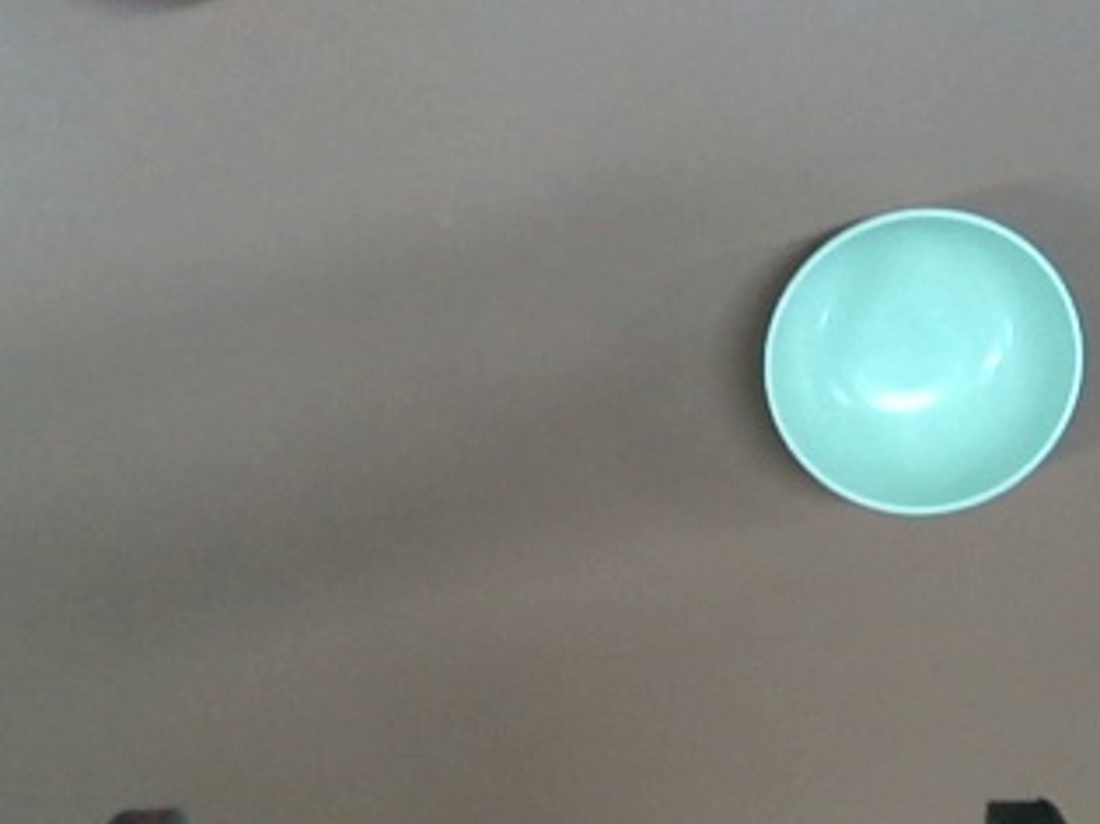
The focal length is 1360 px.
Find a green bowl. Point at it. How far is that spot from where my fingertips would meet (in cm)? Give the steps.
Where the fingertips would meet: pixel (593, 822), depth ≈ 16.4 cm
Green bowl: pixel (927, 343), depth ≈ 62.9 cm
Ahead = object depth - fingertip depth = 62.9 - 16.4 = 46.5 cm
Right of the fingertips ≈ 12.4 cm
Down from the fingertips ≈ -5.3 cm
Straight-line distance = √(ahead² + right² + down²) = √(46.5² + 12.4² + (-5.3)²) = 48.4 cm
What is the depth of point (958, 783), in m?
0.686
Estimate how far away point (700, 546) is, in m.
0.660
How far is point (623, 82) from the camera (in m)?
0.605
